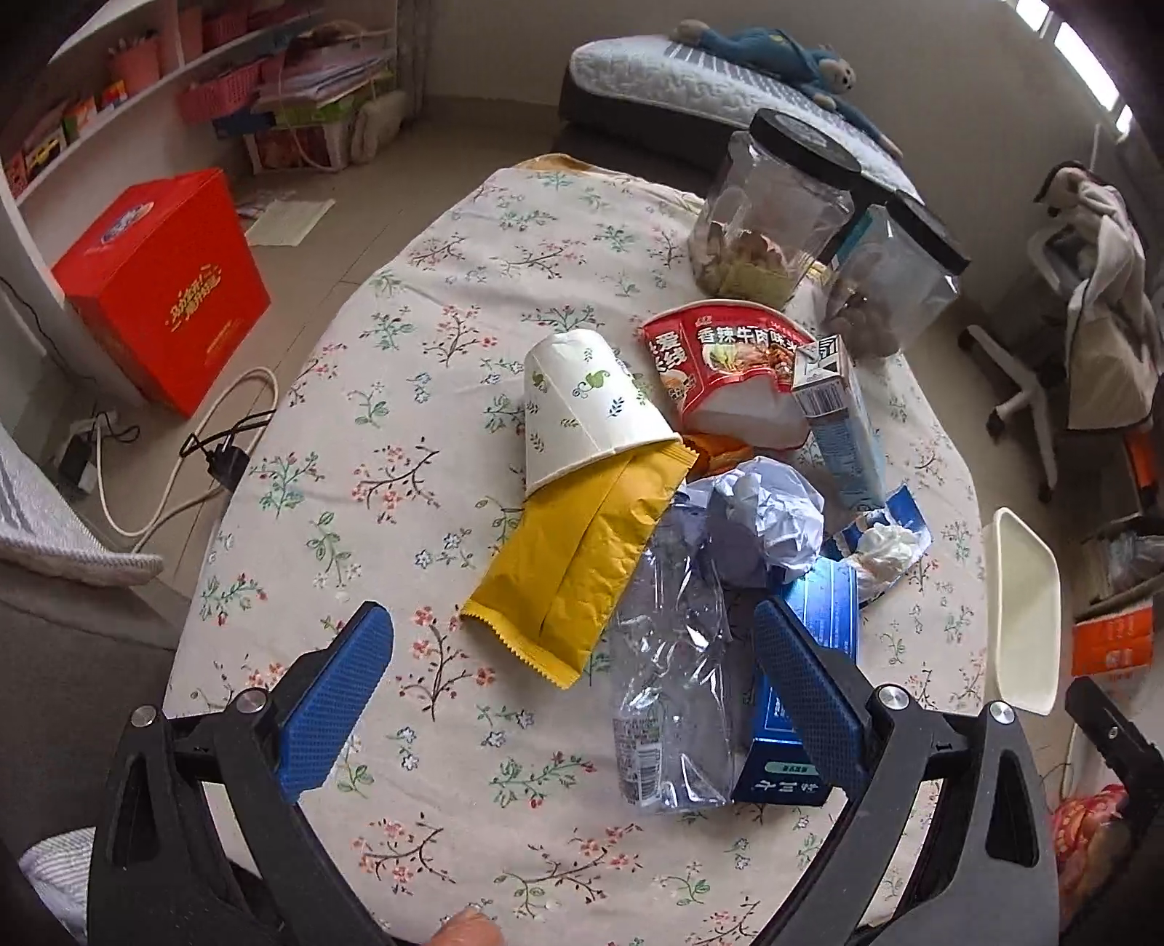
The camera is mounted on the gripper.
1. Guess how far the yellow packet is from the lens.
The distance from the camera to the yellow packet is 19.9cm.
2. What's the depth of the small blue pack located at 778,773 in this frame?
From the viewpoint of this photo, the small blue pack located at 778,773 is 16.6cm away.
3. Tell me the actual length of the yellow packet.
At its longest, the yellow packet measures roughly 11.3cm.
